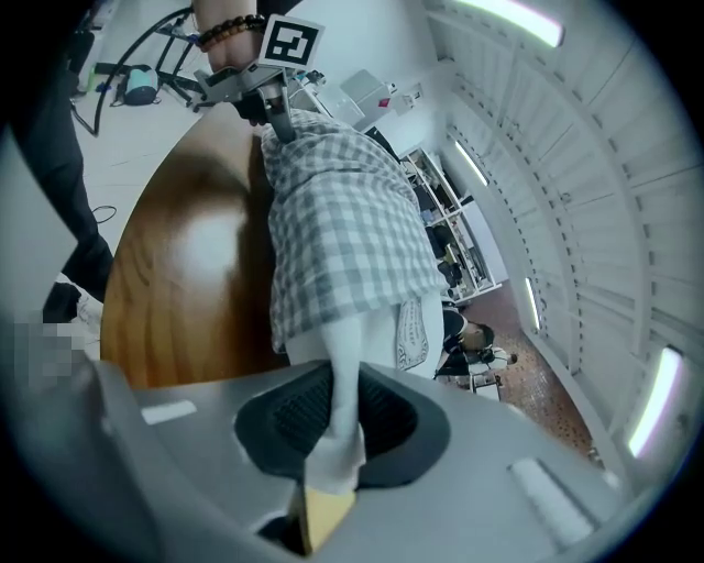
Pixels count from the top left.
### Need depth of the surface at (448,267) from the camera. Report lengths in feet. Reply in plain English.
The distance from the camera to the surface at (448,267) is 8.5 ft.

